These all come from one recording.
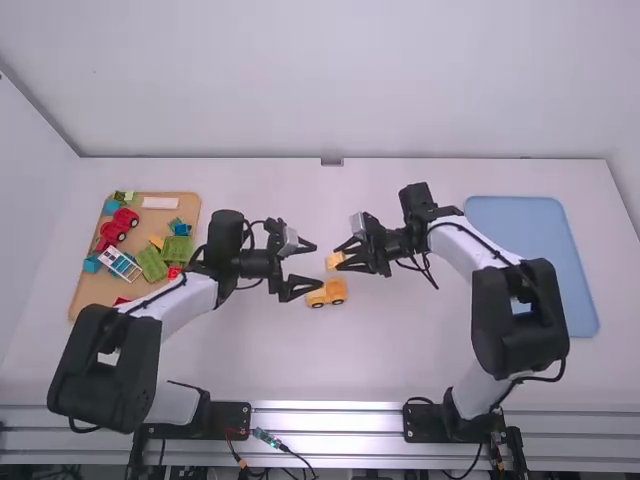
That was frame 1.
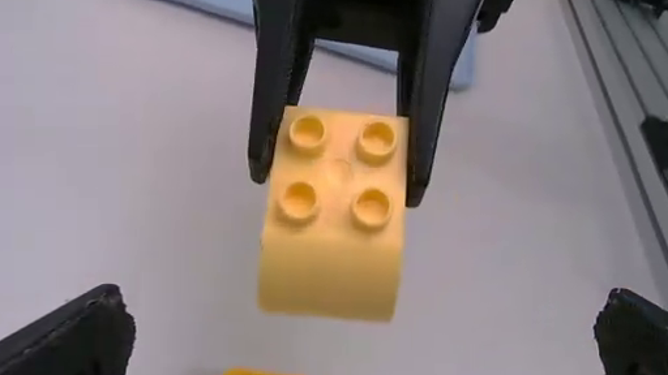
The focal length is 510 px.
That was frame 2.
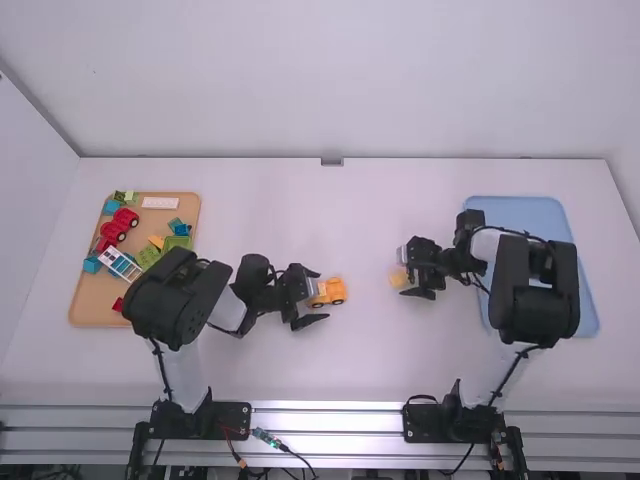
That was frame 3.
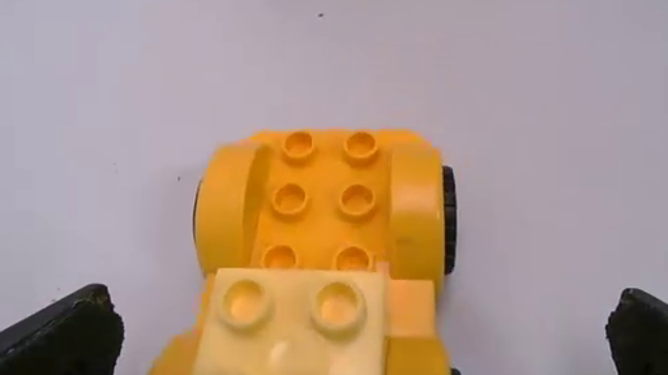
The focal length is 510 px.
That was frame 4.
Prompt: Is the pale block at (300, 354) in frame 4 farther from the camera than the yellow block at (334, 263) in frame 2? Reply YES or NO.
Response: NO

